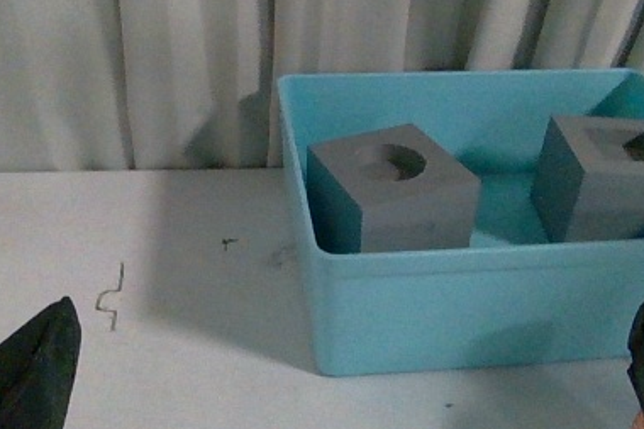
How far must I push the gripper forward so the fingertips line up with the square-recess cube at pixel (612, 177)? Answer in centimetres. 32.3 centimetres
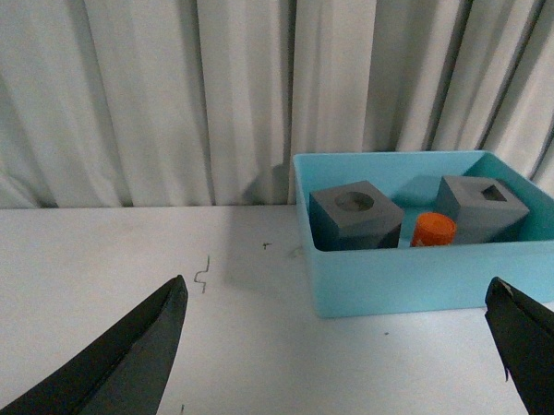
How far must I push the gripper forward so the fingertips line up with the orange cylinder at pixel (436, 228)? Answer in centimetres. 28.9 centimetres
